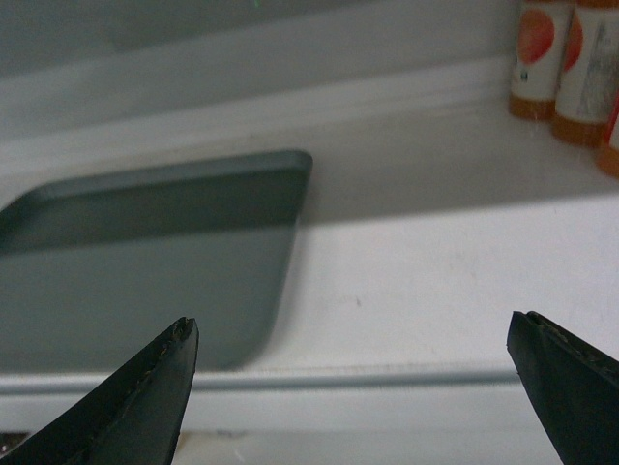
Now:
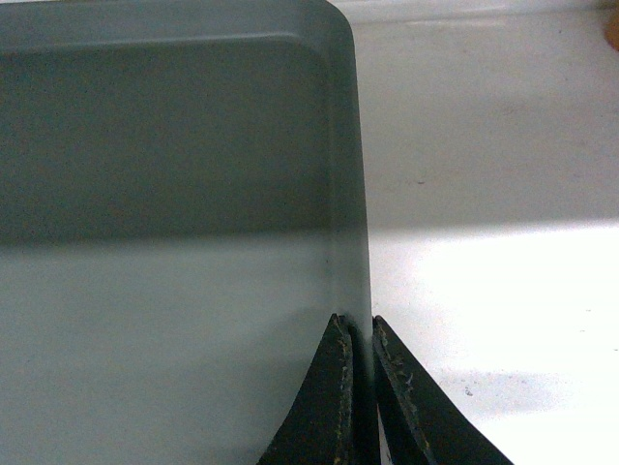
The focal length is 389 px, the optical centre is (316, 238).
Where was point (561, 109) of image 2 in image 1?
[463, 151]
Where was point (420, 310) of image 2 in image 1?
[331, 267]
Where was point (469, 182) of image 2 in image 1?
[385, 196]
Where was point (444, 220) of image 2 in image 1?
[361, 218]
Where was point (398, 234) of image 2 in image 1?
[327, 228]
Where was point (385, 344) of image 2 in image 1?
on the gripper
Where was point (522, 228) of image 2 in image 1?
[418, 217]
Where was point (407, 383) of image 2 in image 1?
on the gripper
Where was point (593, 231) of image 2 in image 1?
[471, 214]
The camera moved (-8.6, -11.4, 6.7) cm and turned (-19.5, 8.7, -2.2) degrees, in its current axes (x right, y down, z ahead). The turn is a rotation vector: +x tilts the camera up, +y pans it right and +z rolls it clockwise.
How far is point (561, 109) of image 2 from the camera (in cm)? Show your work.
Match in image 1: (463, 151)
Lens distortion: small
Without the rotation = (463, 151) rotated by (19.5, -8.7, 2.2) degrees = (420, 8)
Disparity in x = 420 − 561 = -141 px
Pixels from centre = 420 − 316 = 104 px
Depth = (focal length × move right − pixels from centre × move ahead) ÷ disparity = (389 × (-8.6) − 104 × 6.7) ÷ (-141) = (-3345.4 − 696.8) ÷ (-141) = -4042.2 ÷ (-141) = 28.7 cm
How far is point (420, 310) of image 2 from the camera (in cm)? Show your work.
Match in image 1: (331, 267)
Lens distortion: small
Without the rotation = (331, 267) rotated by (19.5, -8.7, 2.2) degrees = (272, 131)
Disparity in y = 131 − 310 = -179 px
Pixels from centre = 131 − 238 = -107 px
Depth = (focal length × move down − pixels from centre × move ahead) ÷ disparity = (389 × (-11.4) − (-107) × 6.7) ÷ (-179) = (-4434.6 − (-716.9)) ÷ (-179) = -3717.7 ÷ (-179) = 20.8 cm
